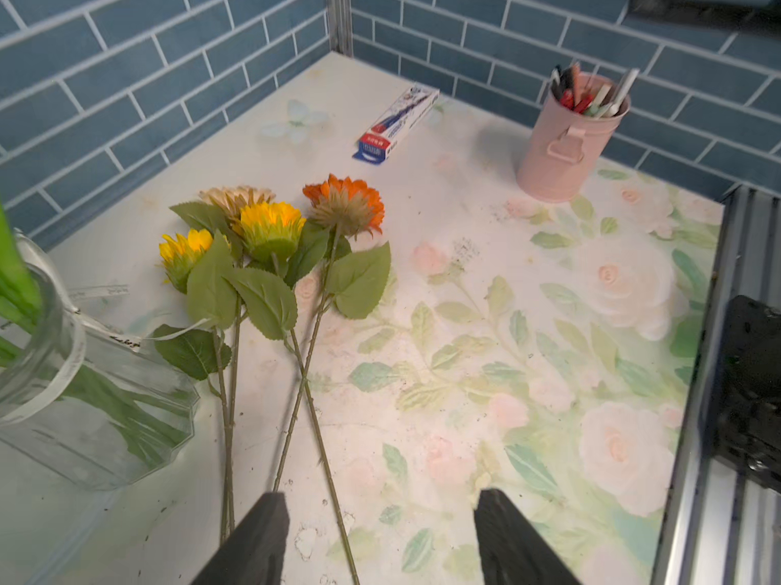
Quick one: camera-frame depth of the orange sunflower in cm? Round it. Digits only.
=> 39
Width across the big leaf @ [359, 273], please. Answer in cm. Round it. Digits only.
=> 6
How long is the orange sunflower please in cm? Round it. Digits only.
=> 9
